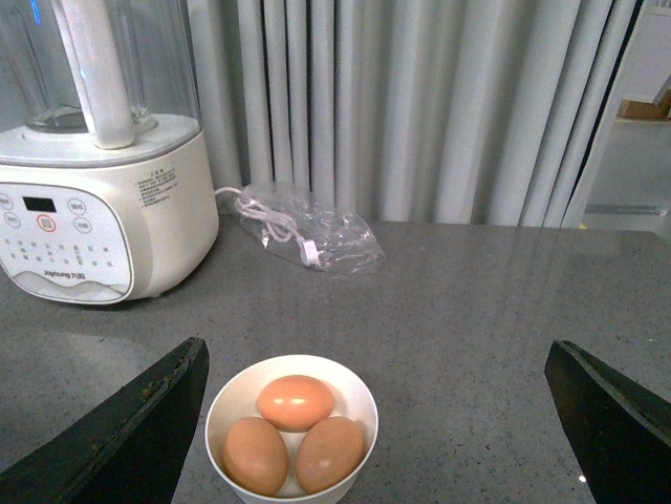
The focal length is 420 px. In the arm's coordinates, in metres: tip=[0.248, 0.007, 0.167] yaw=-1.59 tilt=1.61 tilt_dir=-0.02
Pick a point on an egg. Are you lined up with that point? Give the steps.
Egg: at (295, 401)
Going straight down, the gripper lands: below the picture
Gap right in the picture ~ -0.042 m
Gap up in the picture ~ 0.143 m
Picture right, in the arm's axes = (cos(yaw), sin(yaw)) = (cos(-1.59), sin(-1.59)) = (-0.019, -1.000)
Picture up, in the arm's axes = (-sin(yaw), cos(yaw)) = (1.000, -0.019)
Move = gap right * picture right + gap up * picture up = -0.042 * (-0.019, -1.000) + 0.143 * (1.000, -0.019) = (0.144, 0.039) m
New position = tip + move = (0.248, 0.007) + (0.144, 0.039) = (0.392, 0.046) m
Distance to move = sqrt(0.144**2 + 0.039**2) = 0.149 m
Lined up (within 0.02 m)? 0.149 >= 0.02, so no
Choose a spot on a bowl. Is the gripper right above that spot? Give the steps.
Bowl: at (234, 403)
Going straight down, the gripper lands: below the picture
Gap right in the picture ~ -0.087 m
Gap up in the picture ~ 0.142 m
Picture right, in the arm's axes = (cos(yaw), sin(yaw)) = (cos(-1.59), sin(-1.59)) = (-0.019, -1.000)
Picture up, in the arm's axes = (-sin(yaw), cos(yaw)) = (1.000, -0.019)
Move = gap right * picture right + gap up * picture up = -0.087 * (-0.019, -1.000) + 0.142 * (1.000, -0.019) = (0.144, 0.084) m
New position = tip + move = (0.248, 0.007) + (0.144, 0.084) = (0.392, 0.091) m
Distance to move = sqrt(0.144**2 + 0.084**2) = 0.167 m
Lined up (within 0.02 m)? 0.167 >= 0.02, so no
